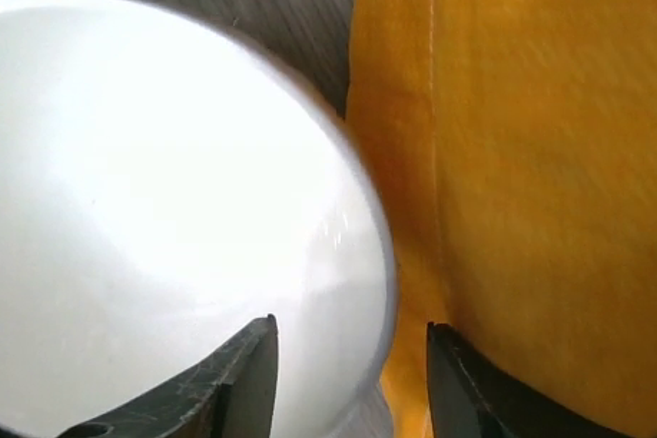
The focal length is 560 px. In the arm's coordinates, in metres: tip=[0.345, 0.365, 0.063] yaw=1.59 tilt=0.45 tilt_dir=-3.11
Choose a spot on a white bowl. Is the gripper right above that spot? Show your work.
White bowl: pixel (125, 188)
Where the gripper would land: (351, 333)
Error right in the image: about -0.060 m
Error up in the image: about 0.035 m
Image right, in the arm's axes = (cos(yaw), sin(yaw)) = (cos(1.59), sin(1.59)) = (-0.019, 1.000)
Image up, in the arm's axes = (-sin(yaw), cos(yaw)) = (-1.000, -0.019)
Move = error right * image right + error up * image up = -0.060 * (-0.019, 1.000) + 0.035 * (-1.000, -0.019) = (-0.034, -0.061) m
Goal = tip + move = (0.345, 0.365) + (-0.034, -0.061) = (0.311, 0.304) m
Length of the move = sqrt((-0.034)^2 + (-0.061)^2) = 0.070 m
Lined up (within 0.02 m)? 0.070 >= 0.02, so no
